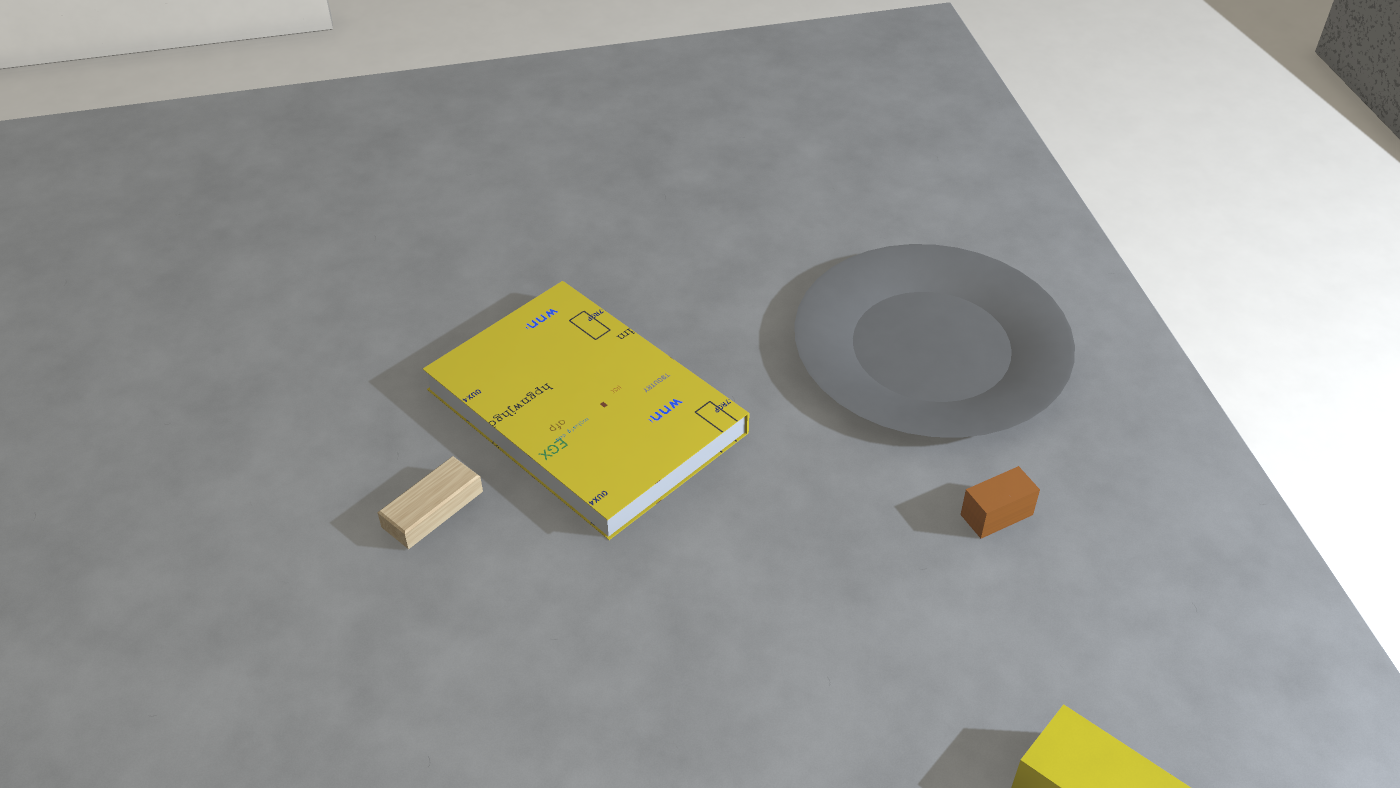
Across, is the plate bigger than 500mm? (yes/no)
no
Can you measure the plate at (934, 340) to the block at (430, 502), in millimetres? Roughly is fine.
393mm
